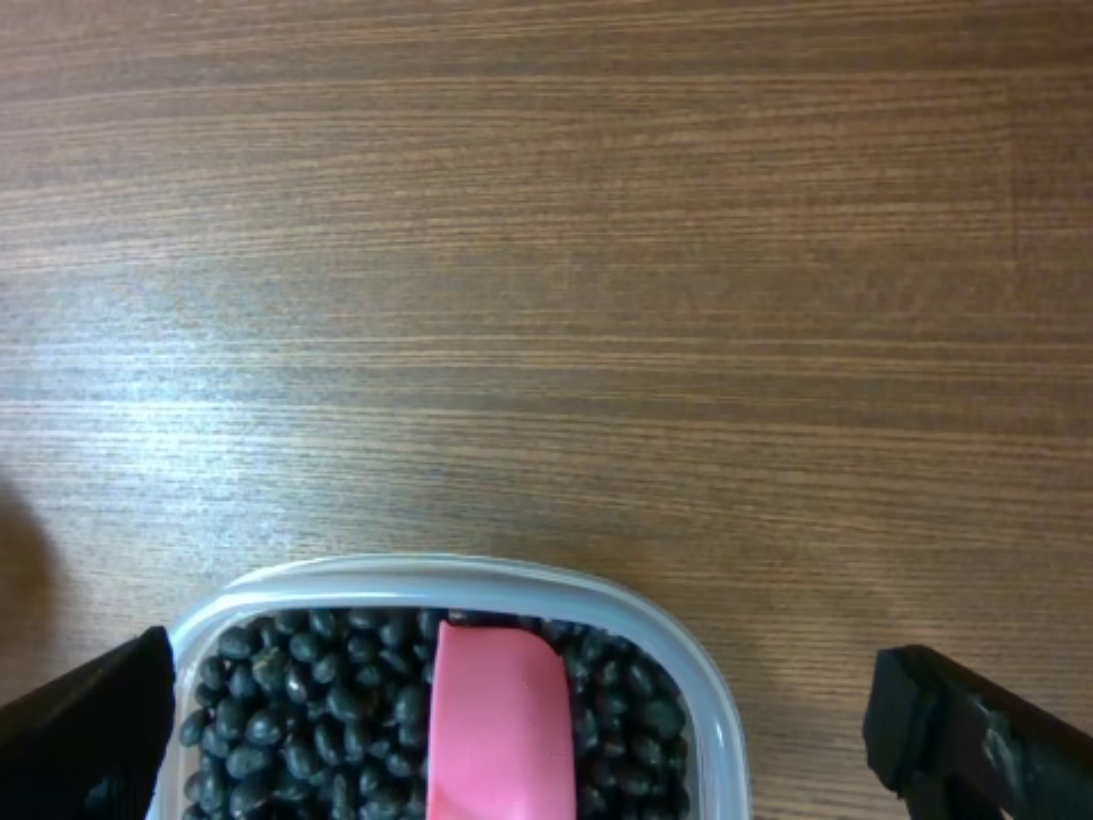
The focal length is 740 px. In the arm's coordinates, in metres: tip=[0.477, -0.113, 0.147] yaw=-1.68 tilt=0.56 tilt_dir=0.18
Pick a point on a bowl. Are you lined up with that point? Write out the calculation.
Bowl: at (452, 581)
Spot straight below the gripper: (596, 588)
Gap right in the picture ≈ -0.037 m
Gap up in the picture ≈ 0.000 m
Picture right, in the arm's axes = (cos(yaw), sin(yaw)) = (cos(-1.68), sin(-1.68)) = (-0.109, -0.994)
Picture up, in the arm's axes = (-sin(yaw), cos(yaw)) = (0.994, -0.109)
Move = gap right × picture right + gap up × picture up = -0.037 × (-0.109, -0.994) + 0.000 × (0.994, -0.109) = (0.004, 0.037) m
Target = tip + move = (0.477, -0.113) + (0.004, 0.037) = (0.481, -0.076) m
Distance to move = √(0.004² + 0.037²) = 0.037 m
Lined up (within 0.02 m)? 0.037 ≥ 0.02, so no
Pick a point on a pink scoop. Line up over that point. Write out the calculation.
Pink scoop: at (502, 752)
Spot straight below the gripper: (596, 588)
Gap right in the picture ≈ -0.023 m
Gap up in the picture ≈ -0.040 m
Picture right, in the arm's axes = (cos(yaw), sin(yaw)) = (cos(-1.68), sin(-1.68)) = (-0.109, -0.994)
Picture up, in the arm's axes = (-sin(yaw), cos(yaw)) = (0.994, -0.109)
Move = gap right × picture right + gap up × picture up = -0.023 × (-0.109, -0.994) + (-0.040) × (0.994, -0.109) = (-0.037, 0.027) m
Target = tip + move = (0.477, -0.113) + (-0.037, 0.027) = (0.440, -0.086) m
Distance to move = √((-0.037)² + 0.027²) = 0.046 m
Lined up to begin with (within 0.02 m)? 0.046 ≥ 0.02, so no
